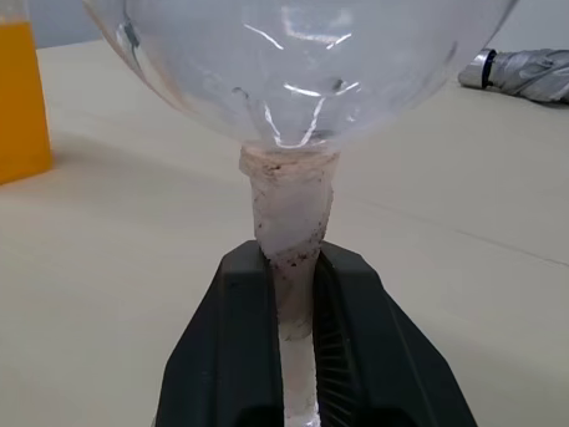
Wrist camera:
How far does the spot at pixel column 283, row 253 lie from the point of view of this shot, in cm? Roughly 8.3 cm
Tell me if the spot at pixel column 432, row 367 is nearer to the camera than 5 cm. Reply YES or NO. NO
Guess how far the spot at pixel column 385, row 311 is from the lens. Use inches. Roughly 2.9 in
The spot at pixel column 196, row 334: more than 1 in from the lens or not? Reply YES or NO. YES
